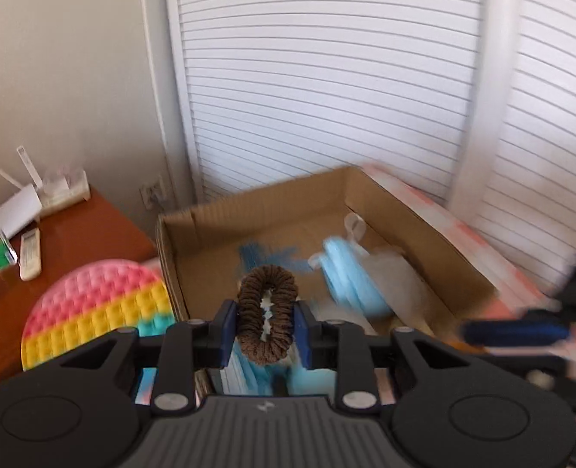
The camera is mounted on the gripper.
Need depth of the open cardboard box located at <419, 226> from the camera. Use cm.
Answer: 32.3 centimetres.
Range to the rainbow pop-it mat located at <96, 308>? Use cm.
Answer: 30.2 centimetres.
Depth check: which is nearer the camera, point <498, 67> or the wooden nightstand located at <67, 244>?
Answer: Point <498, 67>.
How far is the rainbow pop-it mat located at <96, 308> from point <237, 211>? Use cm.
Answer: 19.8 centimetres.
